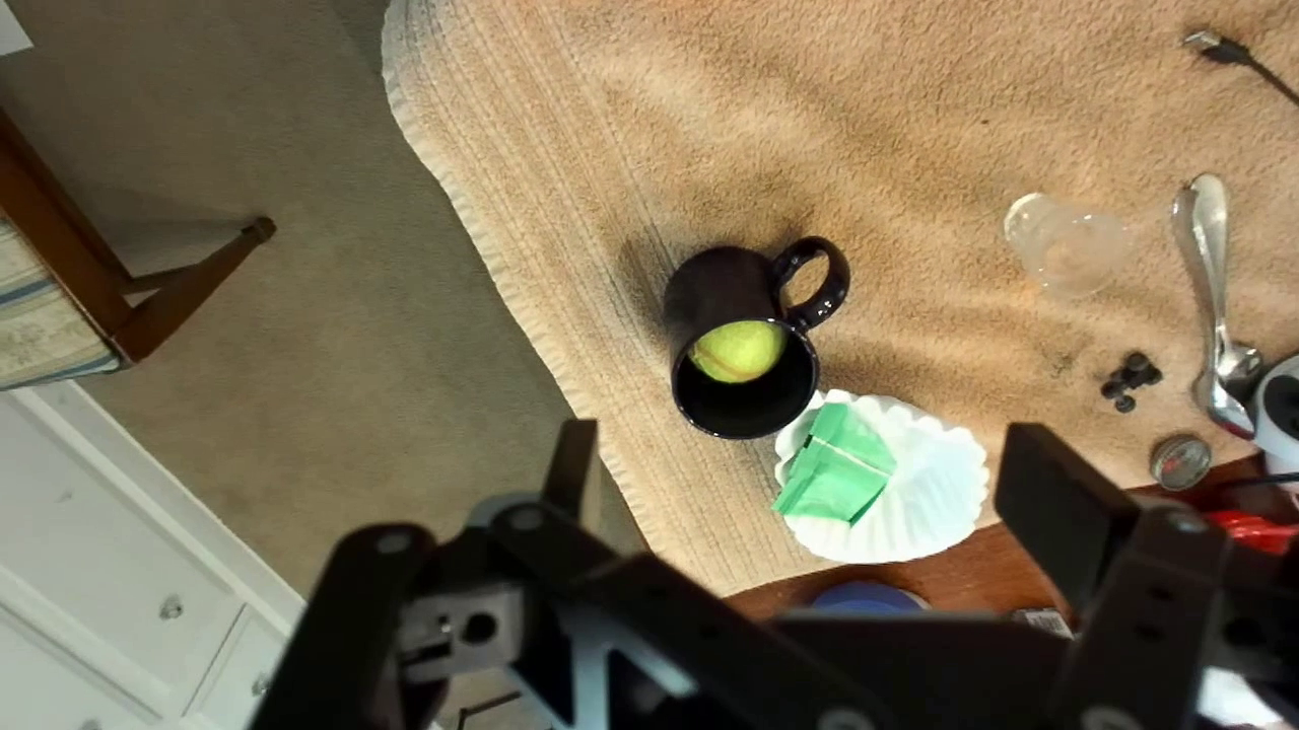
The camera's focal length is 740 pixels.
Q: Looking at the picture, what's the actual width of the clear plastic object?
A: 5.6 centimetres
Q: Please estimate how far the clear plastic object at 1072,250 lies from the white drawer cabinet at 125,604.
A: 156.9 centimetres
